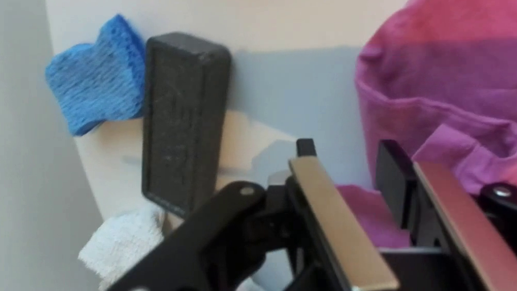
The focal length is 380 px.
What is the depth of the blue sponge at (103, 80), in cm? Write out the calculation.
Real span ≈ 6.5 cm
Endpoints: (86, 43), (122, 119)
Span in the image = √((122 − 86)² + (119 − 43)²) = 84 px
Depth = focal length × real span / span in the image = 380 × 6.5 / 84 = 29.4 cm
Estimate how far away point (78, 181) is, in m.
0.511
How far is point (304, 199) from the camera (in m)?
0.110
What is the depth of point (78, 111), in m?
0.317
